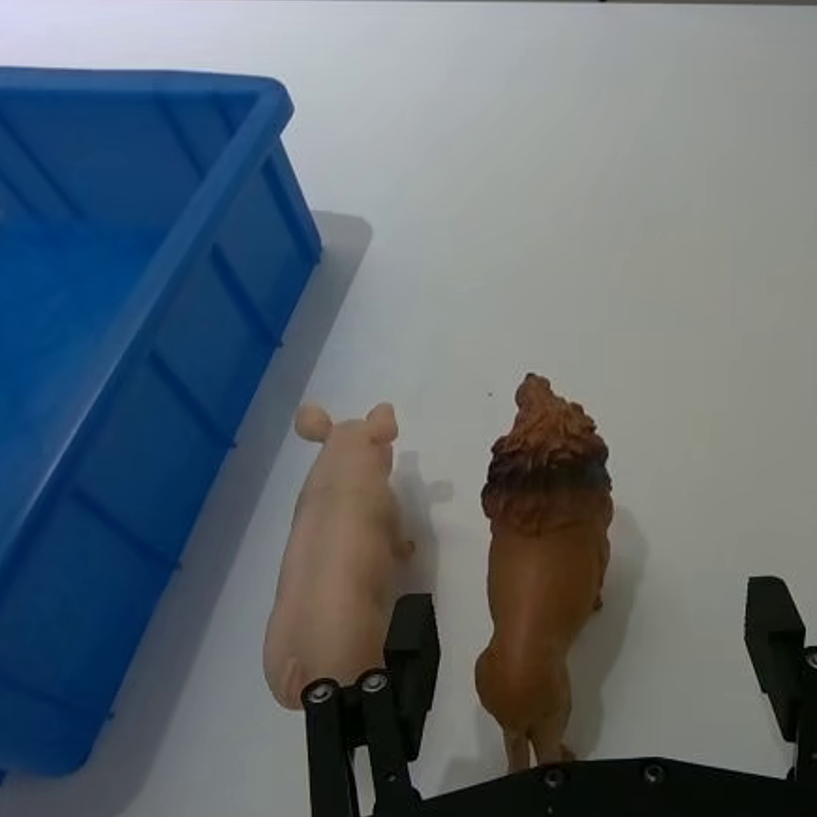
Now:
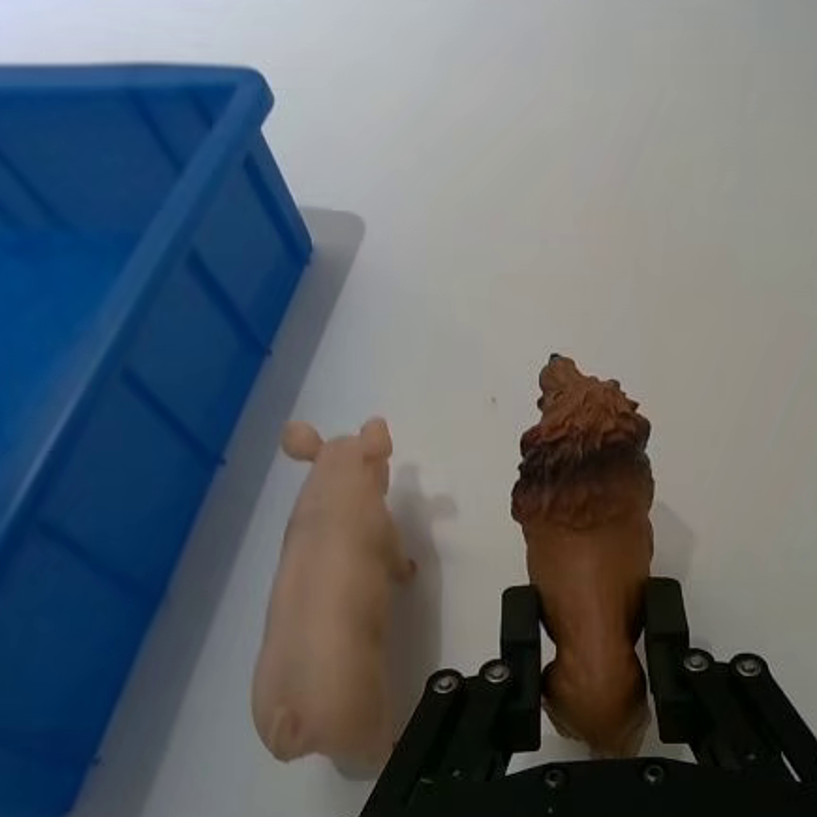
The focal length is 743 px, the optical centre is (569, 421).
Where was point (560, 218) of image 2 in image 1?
[558, 227]
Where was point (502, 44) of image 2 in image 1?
[507, 61]
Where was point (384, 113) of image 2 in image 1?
[393, 123]
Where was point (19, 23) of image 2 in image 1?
[46, 28]
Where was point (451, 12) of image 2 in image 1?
[460, 29]
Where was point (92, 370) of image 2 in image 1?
[123, 352]
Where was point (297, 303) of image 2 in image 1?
[307, 299]
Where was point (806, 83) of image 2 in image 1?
[793, 107]
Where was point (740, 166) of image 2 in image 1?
[729, 183]
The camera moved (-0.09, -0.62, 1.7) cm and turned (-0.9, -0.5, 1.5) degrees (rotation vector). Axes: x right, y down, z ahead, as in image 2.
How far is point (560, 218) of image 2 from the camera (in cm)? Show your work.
Match in image 1: (558, 227)
Lens distortion: small
Without the rotation = (558, 227) rotated by (0.9, 0.5, -1.5) degrees = (559, 215)
Parallax in y = 215 - 218 = -3 px, too small to triangulate
Depth ≈ 30.4 cm
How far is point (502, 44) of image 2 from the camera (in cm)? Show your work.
Match in image 1: (507, 61)
Lens distortion: small
Without the rotation = (507, 61) rotated by (0.9, 0.5, -1.5) degrees = (503, 48)
Parallax in y = 48 - 44 = 4 px, too small to triangulate
Depth ≈ 37.1 cm
